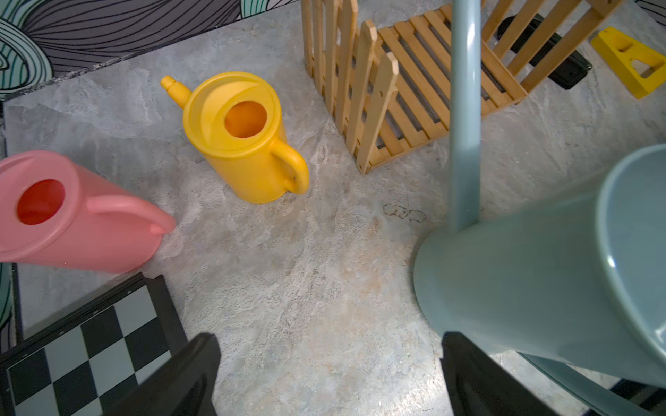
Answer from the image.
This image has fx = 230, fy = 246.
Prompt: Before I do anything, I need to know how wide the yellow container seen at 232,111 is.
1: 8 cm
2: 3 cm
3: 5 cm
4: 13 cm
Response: 1

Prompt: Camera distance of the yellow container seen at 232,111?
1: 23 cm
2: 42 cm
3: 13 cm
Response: 1

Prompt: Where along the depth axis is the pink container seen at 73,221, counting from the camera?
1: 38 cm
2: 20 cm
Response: 2

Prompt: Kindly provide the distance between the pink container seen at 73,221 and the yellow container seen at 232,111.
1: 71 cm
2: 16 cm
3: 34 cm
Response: 2

